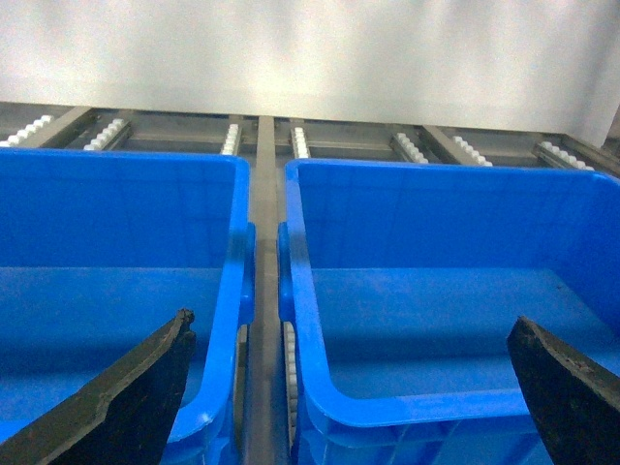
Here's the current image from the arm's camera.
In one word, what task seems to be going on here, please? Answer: Handling
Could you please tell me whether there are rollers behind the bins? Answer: Yes, there are rows of small white rollers behind the bins.
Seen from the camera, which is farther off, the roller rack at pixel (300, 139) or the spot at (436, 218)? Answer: The roller rack at pixel (300, 139)
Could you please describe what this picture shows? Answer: Two empty blue plastic bins sit side by side on a metal rack with rows of small white rollers, with two dark gripper fingers visible at the bottom of the view.
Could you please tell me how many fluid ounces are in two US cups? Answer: 16 fluid ounces
